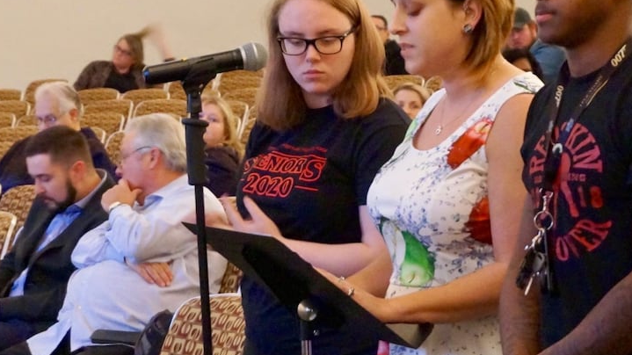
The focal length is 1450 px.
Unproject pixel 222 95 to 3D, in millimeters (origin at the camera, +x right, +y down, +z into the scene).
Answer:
(-588, -521, 9220)

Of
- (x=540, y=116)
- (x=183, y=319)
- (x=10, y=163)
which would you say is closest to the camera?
(x=540, y=116)

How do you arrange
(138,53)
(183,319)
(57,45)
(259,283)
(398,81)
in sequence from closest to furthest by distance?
(259,283) → (183,319) → (398,81) → (138,53) → (57,45)

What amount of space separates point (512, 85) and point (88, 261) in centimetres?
224

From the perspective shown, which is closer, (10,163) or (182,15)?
(10,163)

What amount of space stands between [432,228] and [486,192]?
95mm

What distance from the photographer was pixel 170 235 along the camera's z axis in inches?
154

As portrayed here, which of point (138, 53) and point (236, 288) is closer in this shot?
point (236, 288)

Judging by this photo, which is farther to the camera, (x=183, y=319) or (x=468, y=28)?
(x=183, y=319)

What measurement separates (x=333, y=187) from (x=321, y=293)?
1.14 ft

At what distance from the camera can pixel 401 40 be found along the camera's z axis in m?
2.15

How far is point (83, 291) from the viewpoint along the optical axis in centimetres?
408

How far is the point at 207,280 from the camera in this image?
2374mm

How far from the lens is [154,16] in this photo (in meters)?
14.0

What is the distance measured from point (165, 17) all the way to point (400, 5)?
1205cm

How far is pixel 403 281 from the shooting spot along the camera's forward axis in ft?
7.16

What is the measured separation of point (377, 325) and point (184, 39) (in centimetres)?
1221

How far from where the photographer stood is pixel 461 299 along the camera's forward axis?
2.06 metres

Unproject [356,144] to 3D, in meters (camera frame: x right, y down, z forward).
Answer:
(0.07, -0.05, 2.37)

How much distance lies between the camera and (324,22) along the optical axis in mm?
2369

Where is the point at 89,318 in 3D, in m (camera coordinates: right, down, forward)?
(-0.63, 0.39, 4.07)

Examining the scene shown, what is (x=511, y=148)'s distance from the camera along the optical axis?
6.60 feet

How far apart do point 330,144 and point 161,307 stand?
1737 mm
